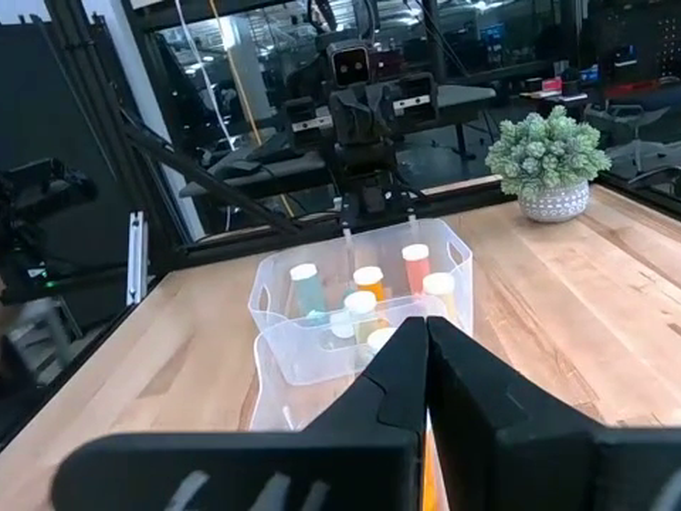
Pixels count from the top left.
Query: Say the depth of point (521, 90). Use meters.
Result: 2.824 m.
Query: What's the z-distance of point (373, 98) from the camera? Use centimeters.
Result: 53.9 cm.
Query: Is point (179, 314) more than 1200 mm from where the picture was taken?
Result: No.
